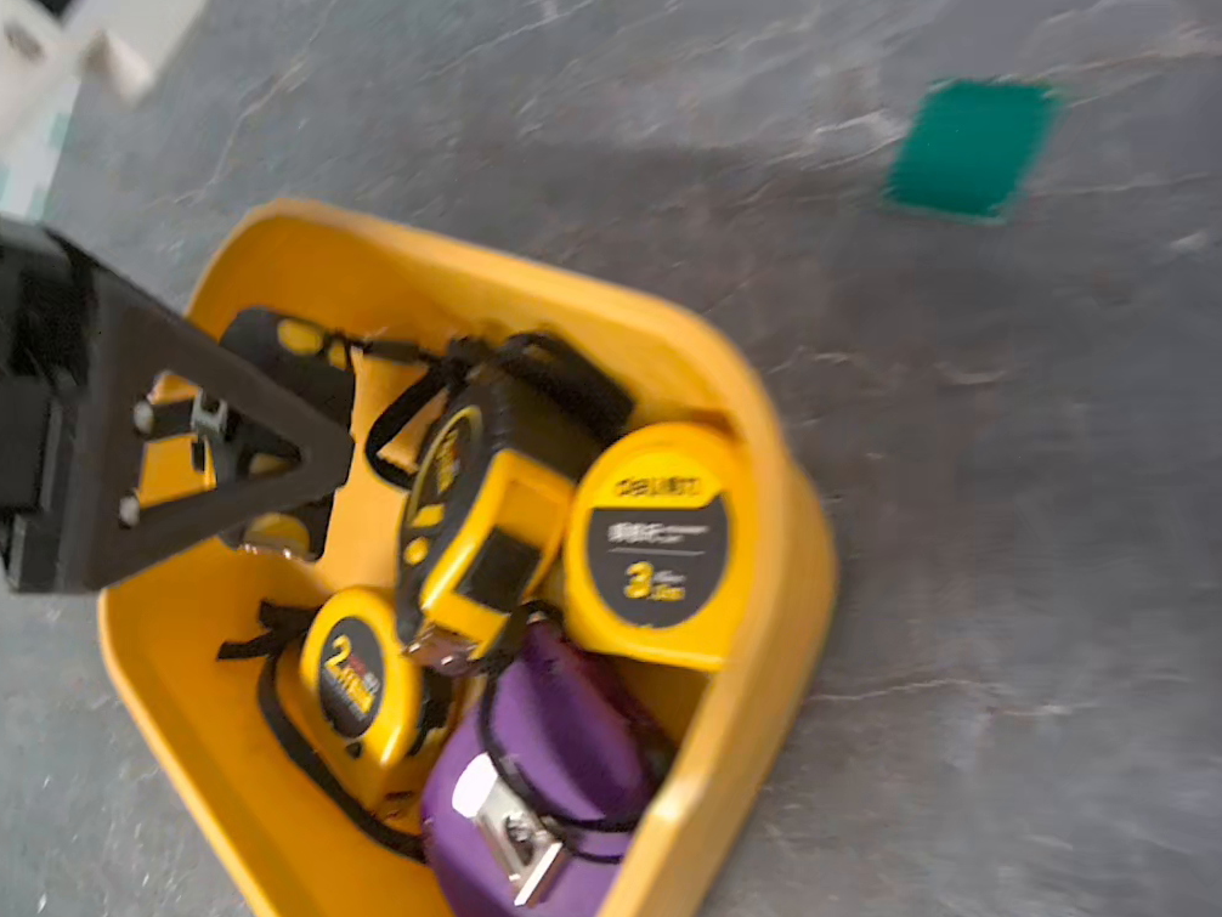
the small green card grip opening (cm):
2.9
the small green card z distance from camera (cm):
19.3
